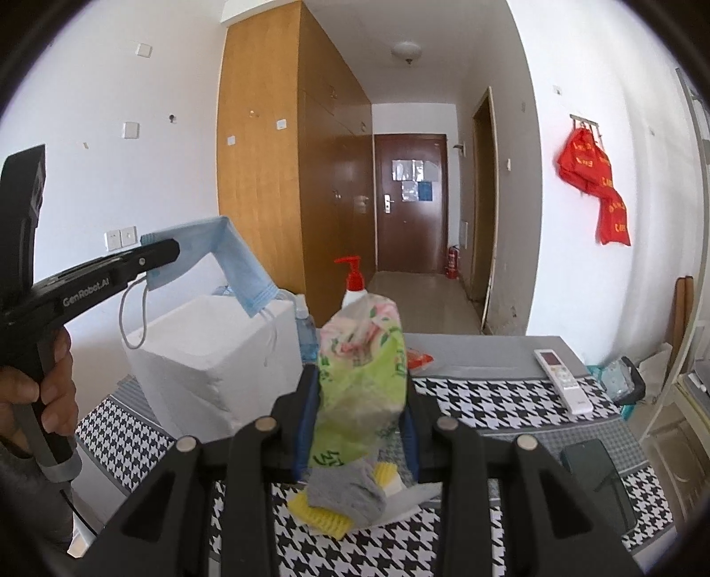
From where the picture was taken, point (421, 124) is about 10.3 ft away.
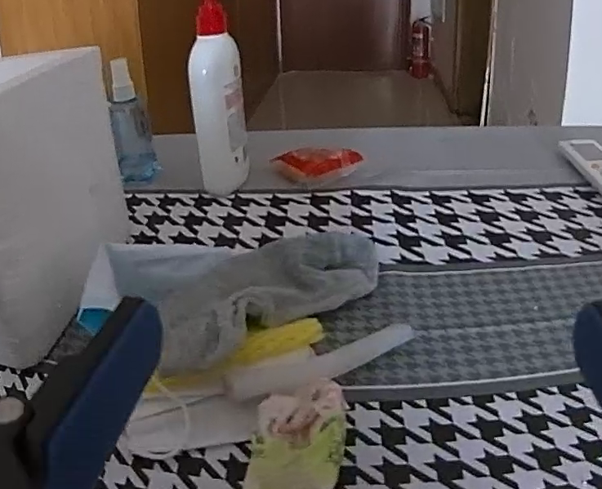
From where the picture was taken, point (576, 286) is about 1.0 ft away.
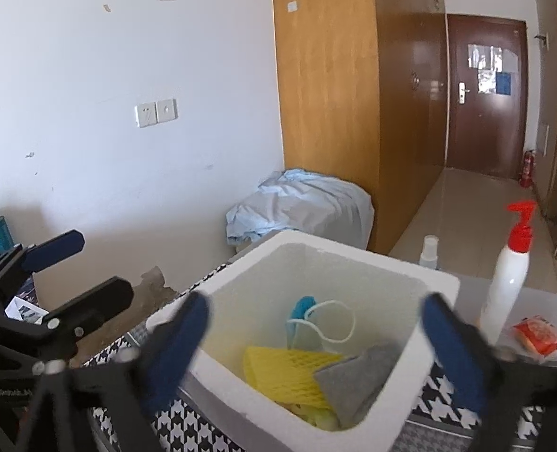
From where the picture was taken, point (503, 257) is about 0.8 ft away.
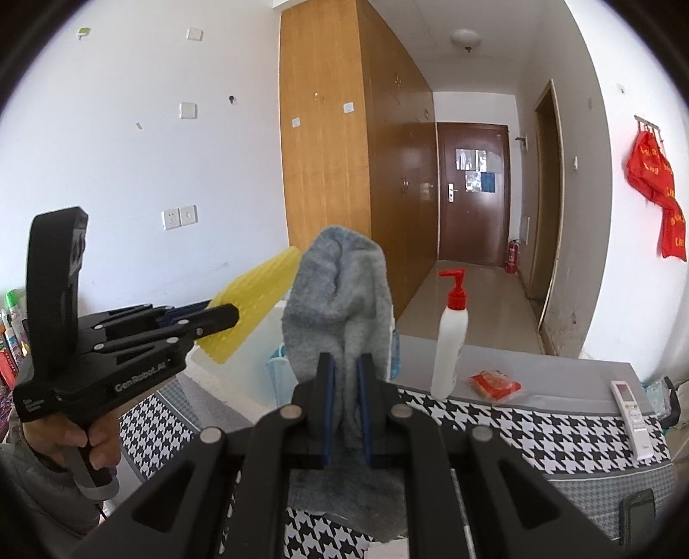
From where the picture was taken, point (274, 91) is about 4.2 ft away.
